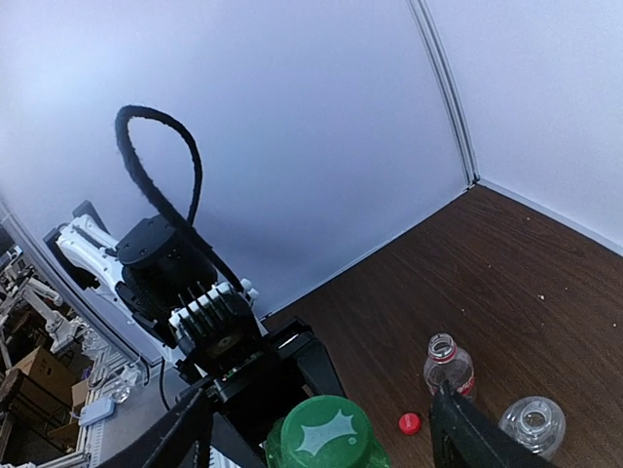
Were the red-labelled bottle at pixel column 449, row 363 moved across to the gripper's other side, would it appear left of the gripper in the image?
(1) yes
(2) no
1
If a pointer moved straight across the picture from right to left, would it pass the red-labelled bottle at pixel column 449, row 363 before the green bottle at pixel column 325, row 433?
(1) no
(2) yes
2
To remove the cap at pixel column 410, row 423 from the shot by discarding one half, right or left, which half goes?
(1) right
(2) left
1
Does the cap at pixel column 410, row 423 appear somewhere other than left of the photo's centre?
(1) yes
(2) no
1
